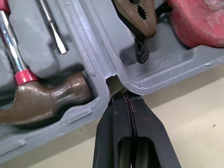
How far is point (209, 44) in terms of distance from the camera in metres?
0.086

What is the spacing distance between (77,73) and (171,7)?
0.078 metres

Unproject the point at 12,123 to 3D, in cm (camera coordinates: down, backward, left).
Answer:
(2.4, -8.7, 6.4)

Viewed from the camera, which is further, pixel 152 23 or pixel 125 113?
pixel 152 23

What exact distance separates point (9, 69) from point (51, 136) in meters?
0.053

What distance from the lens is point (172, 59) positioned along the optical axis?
3.66 inches

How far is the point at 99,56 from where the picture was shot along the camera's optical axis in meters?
0.087

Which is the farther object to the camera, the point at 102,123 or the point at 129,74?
the point at 129,74

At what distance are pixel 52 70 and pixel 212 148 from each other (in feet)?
0.409

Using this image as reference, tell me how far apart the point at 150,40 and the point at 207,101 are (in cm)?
6.1

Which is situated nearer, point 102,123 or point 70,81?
point 102,123

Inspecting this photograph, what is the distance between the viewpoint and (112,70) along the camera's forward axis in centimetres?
8.7

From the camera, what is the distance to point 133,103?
3.25 inches

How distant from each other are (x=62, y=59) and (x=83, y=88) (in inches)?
1.04

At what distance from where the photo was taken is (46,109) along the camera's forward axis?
8.8cm

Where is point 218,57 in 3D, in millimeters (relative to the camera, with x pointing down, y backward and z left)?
(-17, -85, -67)

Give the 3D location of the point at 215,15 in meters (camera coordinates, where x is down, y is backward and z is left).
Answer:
(-0.043, -0.084, -0.064)

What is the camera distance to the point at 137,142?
0.197 feet

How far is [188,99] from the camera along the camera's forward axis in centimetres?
9.9

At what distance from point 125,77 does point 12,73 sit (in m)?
0.076

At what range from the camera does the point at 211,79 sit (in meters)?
0.099
